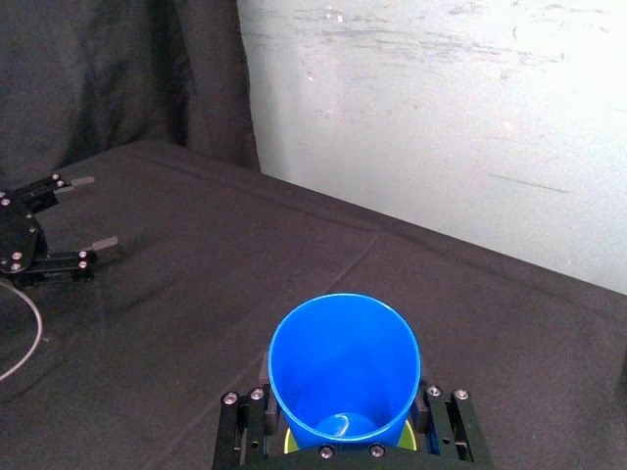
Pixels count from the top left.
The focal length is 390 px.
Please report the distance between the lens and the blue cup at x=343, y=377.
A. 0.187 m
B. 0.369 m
A
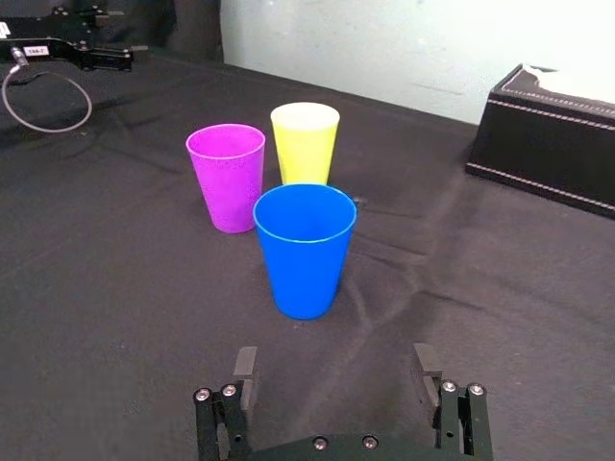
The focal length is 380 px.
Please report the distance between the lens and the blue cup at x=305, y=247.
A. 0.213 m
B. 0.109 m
A
